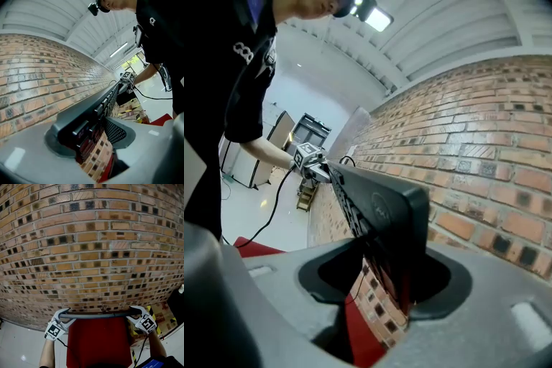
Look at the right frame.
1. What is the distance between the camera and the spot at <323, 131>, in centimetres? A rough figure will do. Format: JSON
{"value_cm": 566}
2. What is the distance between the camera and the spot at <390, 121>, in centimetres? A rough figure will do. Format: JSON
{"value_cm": 90}
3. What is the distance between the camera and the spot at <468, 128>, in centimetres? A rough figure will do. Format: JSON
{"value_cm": 28}
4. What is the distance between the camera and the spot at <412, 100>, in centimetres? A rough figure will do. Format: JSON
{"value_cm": 76}
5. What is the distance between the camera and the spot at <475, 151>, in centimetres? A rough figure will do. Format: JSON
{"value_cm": 24}
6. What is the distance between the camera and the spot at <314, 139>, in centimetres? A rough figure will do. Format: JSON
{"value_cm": 564}
